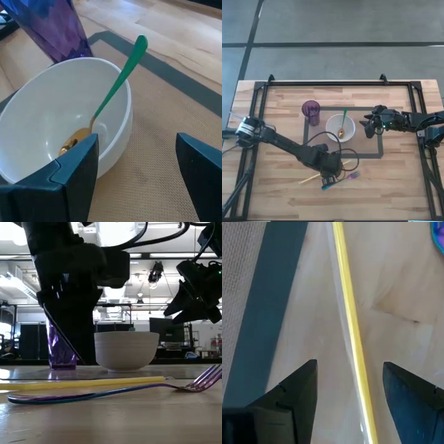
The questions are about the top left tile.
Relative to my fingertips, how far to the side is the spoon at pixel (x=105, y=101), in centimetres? left 2.8 cm
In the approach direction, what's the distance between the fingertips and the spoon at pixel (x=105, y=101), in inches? 3.9 in
